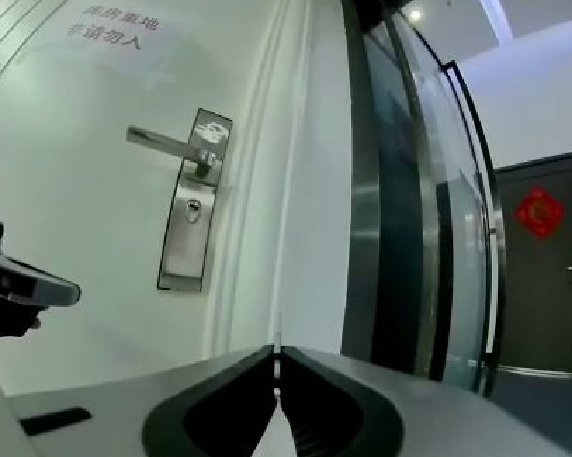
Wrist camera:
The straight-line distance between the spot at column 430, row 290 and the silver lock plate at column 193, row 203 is 47 cm.
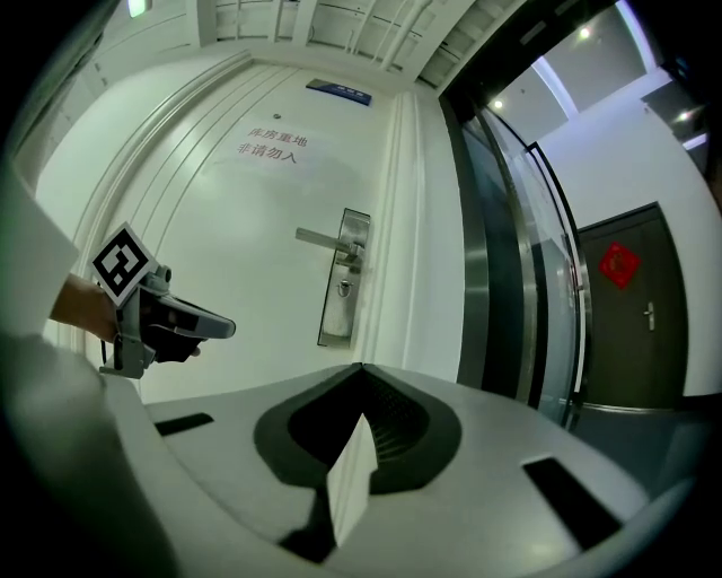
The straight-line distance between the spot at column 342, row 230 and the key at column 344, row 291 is 15 cm.
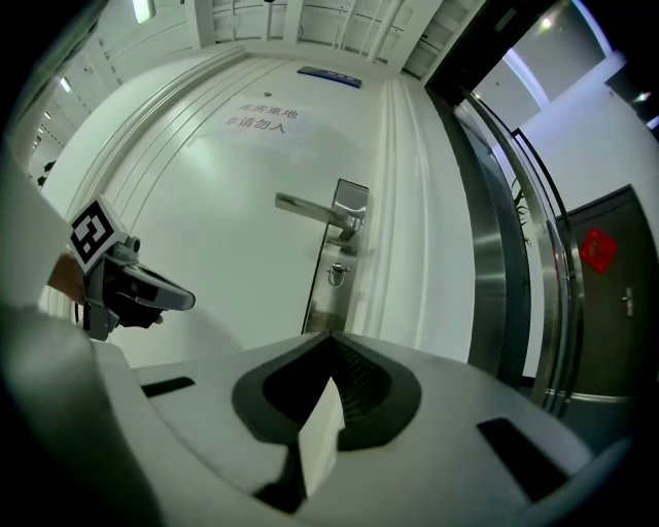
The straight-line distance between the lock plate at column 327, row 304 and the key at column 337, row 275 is 5 cm.
